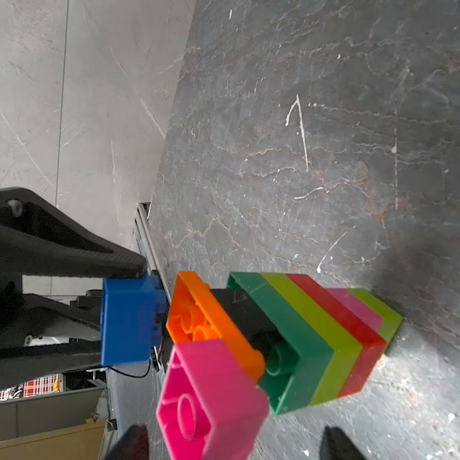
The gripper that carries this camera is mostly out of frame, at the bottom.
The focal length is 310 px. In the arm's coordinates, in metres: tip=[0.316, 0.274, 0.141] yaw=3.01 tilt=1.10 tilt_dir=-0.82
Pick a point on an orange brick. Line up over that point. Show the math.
Orange brick: pixel (209, 318)
Where the gripper would land: (241, 440)
Offset right in the image ≈ -0.026 m
Offset up in the image ≈ 0.035 m
Image right, in the arm's axes = (cos(yaw), sin(yaw)) = (cos(3.01), sin(3.01)) = (-0.991, 0.131)
Image up, in the arm's axes = (-sin(yaw), cos(yaw)) = (-0.131, -0.991)
Move = offset right · image right + offset up · image up = -0.026 · (-0.991, 0.131) + 0.035 · (-0.131, -0.991) = (0.021, -0.038) m
Goal = tip + move = (0.316, 0.274) + (0.021, -0.038) = (0.337, 0.236) m
Length of the move = √(0.021² + (-0.038)²) = 0.043 m
Lined up to begin with (within 0.02 m)? 0.043 ≥ 0.02, so no
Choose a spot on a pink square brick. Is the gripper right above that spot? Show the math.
Pink square brick: pixel (209, 418)
Where the gripper would land: (241, 440)
Offset right in the image ≈ 0.008 m (measured parallel to the ground, though from here the point appears left of the landing spot)
Offset up in the image ≈ 0.011 m
Image right, in the arm's axes = (cos(yaw), sin(yaw)) = (cos(3.01), sin(3.01)) = (-0.991, 0.131)
Image up, in the arm's axes = (-sin(yaw), cos(yaw)) = (-0.131, -0.991)
Move = offset right · image right + offset up · image up = 0.008 · (-0.991, 0.131) + 0.011 · (-0.131, -0.991) = (-0.009, -0.010) m
Goal = tip + move = (0.316, 0.274) + (-0.009, -0.010) = (0.307, 0.264) m
Length of the move = √((-0.009)² + (-0.010)²) = 0.013 m
Lined up (within 0.02 m)? 0.013 < 0.02, so yes
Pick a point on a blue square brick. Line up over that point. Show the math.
Blue square brick: pixel (128, 323)
Where the gripper would land: (241, 440)
Offset right in the image ≈ -0.047 m
Offset up in the image ≈ 0.033 m
Image right, in the arm's axes = (cos(yaw), sin(yaw)) = (cos(3.01), sin(3.01)) = (-0.991, 0.131)
Image up, in the arm's axes = (-sin(yaw), cos(yaw)) = (-0.131, -0.991)
Move = offset right · image right + offset up · image up = -0.047 · (-0.991, 0.131) + 0.033 · (-0.131, -0.991) = (0.042, -0.039) m
Goal = tip + move = (0.316, 0.274) + (0.042, -0.039) = (0.358, 0.235) m
Length of the move = √(0.042² + (-0.039)²) = 0.057 m
Lined up to begin with (within 0.02 m)? 0.057 ≥ 0.02, so no
